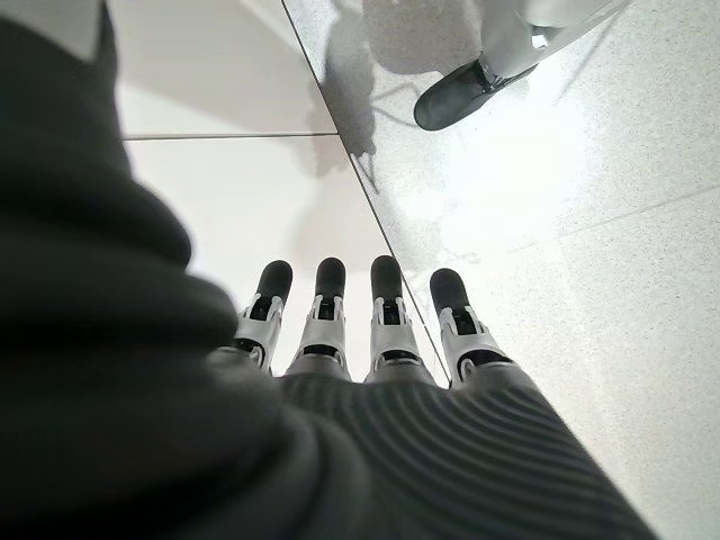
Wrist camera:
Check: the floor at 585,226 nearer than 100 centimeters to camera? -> Yes.
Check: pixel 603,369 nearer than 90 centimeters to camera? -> Yes.
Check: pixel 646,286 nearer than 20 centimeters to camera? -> No.
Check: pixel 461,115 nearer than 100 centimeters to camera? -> Yes.
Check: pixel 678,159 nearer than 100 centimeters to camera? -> Yes.
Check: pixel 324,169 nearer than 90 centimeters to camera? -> Yes.
